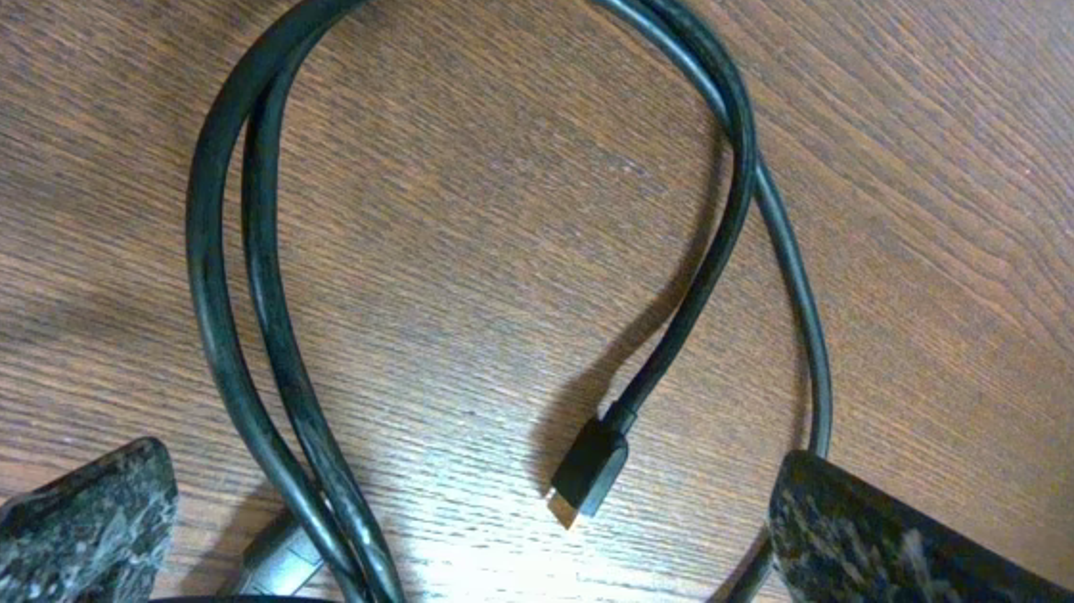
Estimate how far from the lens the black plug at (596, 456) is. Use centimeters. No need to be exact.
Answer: 16 centimeters
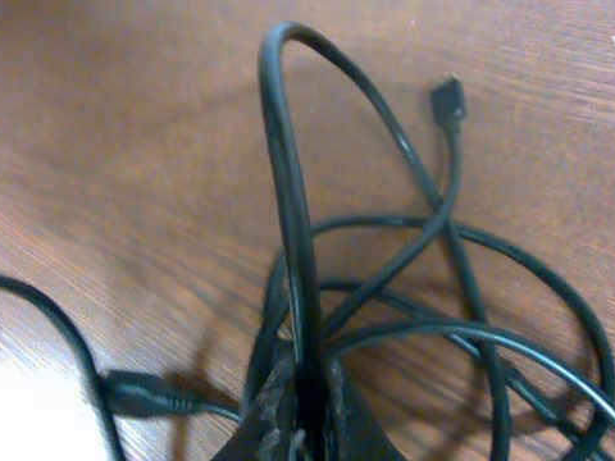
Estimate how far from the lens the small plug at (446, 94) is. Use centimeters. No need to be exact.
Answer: 23 centimeters
